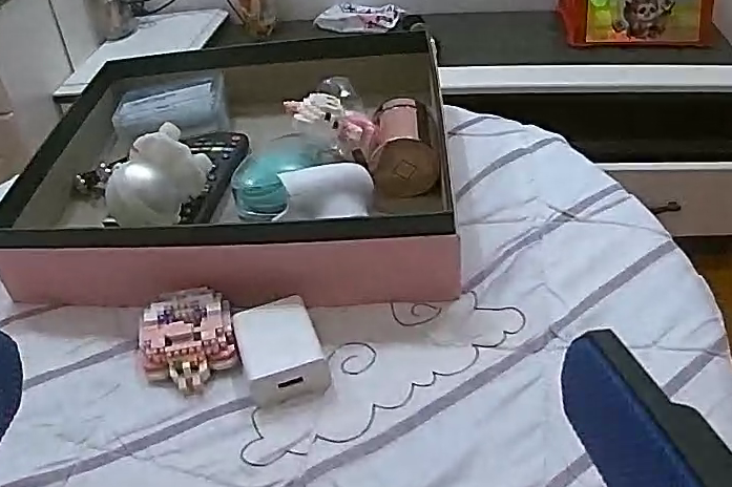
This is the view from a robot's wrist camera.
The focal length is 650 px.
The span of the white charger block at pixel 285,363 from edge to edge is 3.9 cm.
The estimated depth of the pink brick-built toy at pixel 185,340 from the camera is 31.9 cm.
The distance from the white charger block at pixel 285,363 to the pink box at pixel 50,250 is 15.8 cm.
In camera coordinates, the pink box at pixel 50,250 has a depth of 36.0 cm.
